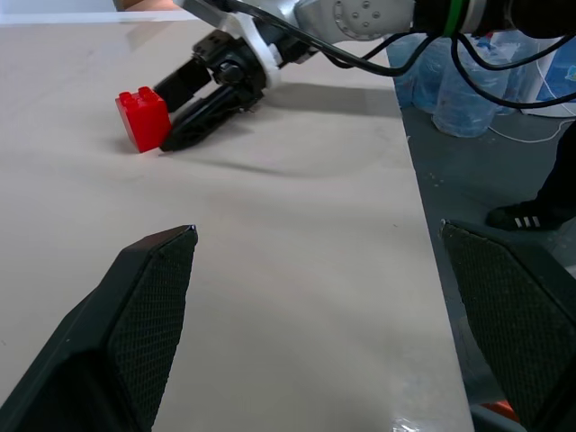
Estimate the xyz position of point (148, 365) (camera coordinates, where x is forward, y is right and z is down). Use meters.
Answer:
(0.068, -0.027, 0.029)

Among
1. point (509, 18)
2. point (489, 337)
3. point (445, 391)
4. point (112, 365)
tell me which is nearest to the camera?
point (112, 365)

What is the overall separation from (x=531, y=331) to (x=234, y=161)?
0.249 meters

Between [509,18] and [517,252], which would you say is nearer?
[517,252]

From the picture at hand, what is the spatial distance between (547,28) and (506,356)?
0.950ft

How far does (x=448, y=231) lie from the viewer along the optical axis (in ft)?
0.322

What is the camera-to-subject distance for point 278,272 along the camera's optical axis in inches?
7.80

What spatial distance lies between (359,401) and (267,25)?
0.886 feet

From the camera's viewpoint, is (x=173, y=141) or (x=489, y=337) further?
(x=173, y=141)

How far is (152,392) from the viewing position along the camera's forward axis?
0.069 m

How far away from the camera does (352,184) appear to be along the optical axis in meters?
0.257

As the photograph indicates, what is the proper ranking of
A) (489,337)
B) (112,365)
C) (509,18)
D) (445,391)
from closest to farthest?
(112,365) < (489,337) < (445,391) < (509,18)

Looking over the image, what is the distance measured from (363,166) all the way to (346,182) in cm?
2.4

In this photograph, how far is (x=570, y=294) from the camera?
0.203 ft

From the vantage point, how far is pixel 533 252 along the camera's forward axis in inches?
2.84

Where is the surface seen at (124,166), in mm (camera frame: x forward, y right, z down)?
(291, -134, -42)

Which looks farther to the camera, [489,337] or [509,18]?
[509,18]

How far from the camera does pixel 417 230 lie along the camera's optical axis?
0.217m

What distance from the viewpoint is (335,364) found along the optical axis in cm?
15.9

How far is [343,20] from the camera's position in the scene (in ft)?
0.943

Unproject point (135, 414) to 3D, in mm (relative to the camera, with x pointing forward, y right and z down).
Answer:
(63, -27, 36)

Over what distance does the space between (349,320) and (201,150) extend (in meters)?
0.197

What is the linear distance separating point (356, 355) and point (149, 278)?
120mm
